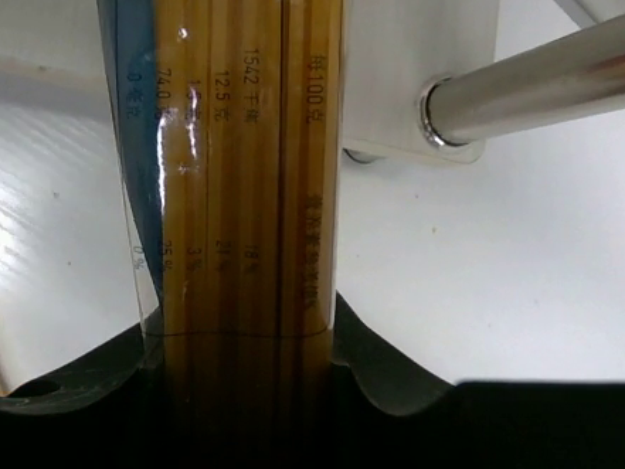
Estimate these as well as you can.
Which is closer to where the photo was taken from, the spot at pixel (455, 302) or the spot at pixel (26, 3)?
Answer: the spot at pixel (26, 3)
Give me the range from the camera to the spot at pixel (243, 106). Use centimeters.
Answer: 7.4 centimeters
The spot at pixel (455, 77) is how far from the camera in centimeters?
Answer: 22.1 centimeters
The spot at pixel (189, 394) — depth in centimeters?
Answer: 7.2 centimeters
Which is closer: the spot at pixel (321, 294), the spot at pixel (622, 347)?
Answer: the spot at pixel (321, 294)
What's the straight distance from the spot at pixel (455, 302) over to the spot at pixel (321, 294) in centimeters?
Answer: 24.4 centimeters
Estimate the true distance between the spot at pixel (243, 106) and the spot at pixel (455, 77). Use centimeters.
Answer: 16.7 centimeters
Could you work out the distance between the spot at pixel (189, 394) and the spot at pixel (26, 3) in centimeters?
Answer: 14.2 centimeters
